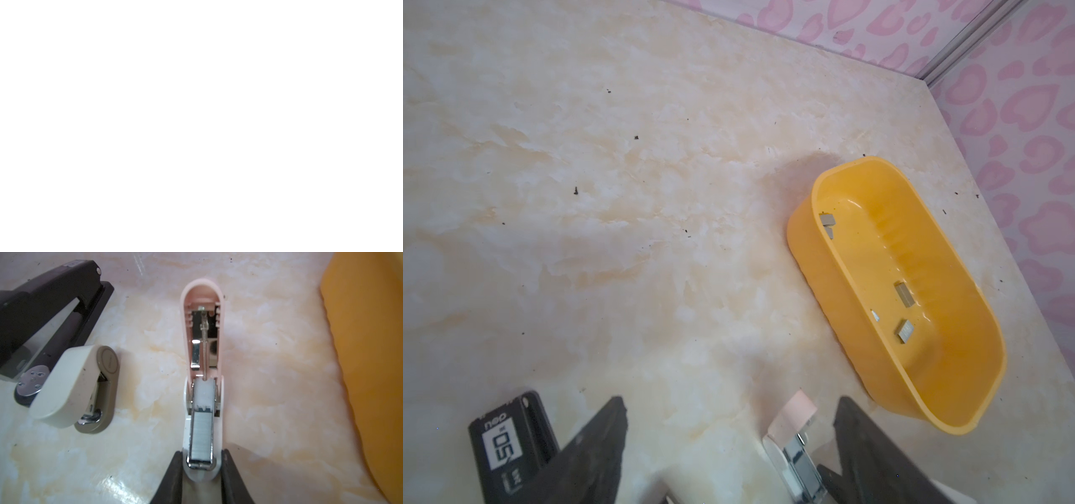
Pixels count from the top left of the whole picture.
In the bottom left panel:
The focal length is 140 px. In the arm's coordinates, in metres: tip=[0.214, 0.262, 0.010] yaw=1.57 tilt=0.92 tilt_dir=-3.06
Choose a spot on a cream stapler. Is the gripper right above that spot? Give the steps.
Cream stapler: pixel (72, 387)
Going straight down, the gripper lands at: (198, 458)
Offset right in the picture ~ -0.076 m
Offset up in the picture ~ 0.039 m
Picture right, in the arm's axes = (cos(yaw), sin(yaw)) = (cos(1.57), sin(1.57)) = (0.001, 1.000)
Picture up, in the arm's axes = (-sin(yaw), cos(yaw)) = (-1.000, 0.001)
Move = offset right * picture right + offset up * picture up = -0.076 * (0.001, 1.000) + 0.039 * (-1.000, 0.001) = (-0.039, -0.076) m
New position = tip + move = (0.214, 0.262) + (-0.039, -0.076) = (0.175, 0.186) m
Length of the move = sqrt((-0.039)**2 + (-0.076)**2) = 0.085 m
Lined up (within 0.02 m)? 0.085 >= 0.02, so no
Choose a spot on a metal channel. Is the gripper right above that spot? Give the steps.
Metal channel: pixel (192, 433)
Going straight down, the gripper lands at: (198, 458)
Offset right in the picture ~ -0.003 m
Offset up in the picture ~ 0.014 m
Picture right, in the arm's axes = (cos(yaw), sin(yaw)) = (cos(1.57), sin(1.57)) = (0.001, 1.000)
Picture up, in the arm's axes = (-sin(yaw), cos(yaw)) = (-1.000, 0.001)
Move = offset right * picture right + offset up * picture up = -0.003 * (0.001, 1.000) + 0.014 * (-1.000, 0.001) = (-0.014, -0.003) m
New position = tip + move = (0.214, 0.262) + (-0.014, -0.003) = (0.200, 0.259) m
Length of the move = sqrt((-0.014)**2 + (-0.003)**2) = 0.014 m
Lined up (within 0.02 m)? 0.014 < 0.02, so yes
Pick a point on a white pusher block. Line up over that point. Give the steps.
White pusher block: pixel (203, 394)
Going straight down, the gripper lands at: (198, 458)
Offset right in the picture ~ 0.005 m
Offset up in the picture ~ 0.037 m
Picture right, in the arm's axes = (cos(yaw), sin(yaw)) = (cos(1.57), sin(1.57)) = (0.001, 1.000)
Picture up, in the arm's axes = (-sin(yaw), cos(yaw)) = (-1.000, 0.001)
Move = offset right * picture right + offset up * picture up = 0.005 * (0.001, 1.000) + 0.037 * (-1.000, 0.001) = (-0.037, 0.005) m
New position = tip + move = (0.214, 0.262) + (-0.037, 0.005) = (0.177, 0.267) m
Length of the move = sqrt((-0.037)**2 + 0.005**2) = 0.037 m
Lined up before the move (within 0.02 m)? 0.037 >= 0.02, so no
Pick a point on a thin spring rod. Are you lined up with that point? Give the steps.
Thin spring rod: pixel (205, 339)
Going straight down, the gripper lands at: (198, 458)
Offset right in the picture ~ 0.008 m
Offset up in the picture ~ 0.059 m
Picture right, in the arm's axes = (cos(yaw), sin(yaw)) = (cos(1.57), sin(1.57)) = (0.001, 1.000)
Picture up, in the arm's axes = (-sin(yaw), cos(yaw)) = (-1.000, 0.001)
Move = offset right * picture right + offset up * picture up = 0.008 * (0.001, 1.000) + 0.059 * (-1.000, 0.001) = (-0.059, 0.008) m
New position = tip + move = (0.214, 0.262) + (-0.059, 0.008) = (0.155, 0.270) m
Length of the move = sqrt((-0.059)**2 + 0.008**2) = 0.060 m
Lined up (within 0.02 m)? 0.060 >= 0.02, so no
